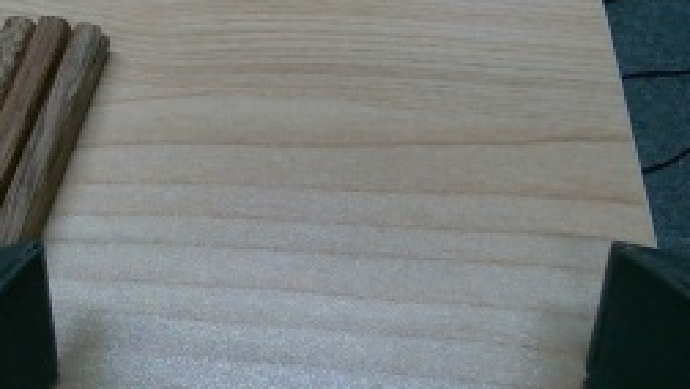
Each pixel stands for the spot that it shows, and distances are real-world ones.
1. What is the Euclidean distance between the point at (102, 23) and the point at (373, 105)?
6.5 cm
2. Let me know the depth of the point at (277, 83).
12.8 cm
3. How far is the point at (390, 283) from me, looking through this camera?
10.7 cm
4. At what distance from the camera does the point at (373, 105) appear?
12.8 cm
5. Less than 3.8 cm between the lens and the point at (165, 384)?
Nope
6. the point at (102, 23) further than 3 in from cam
Yep
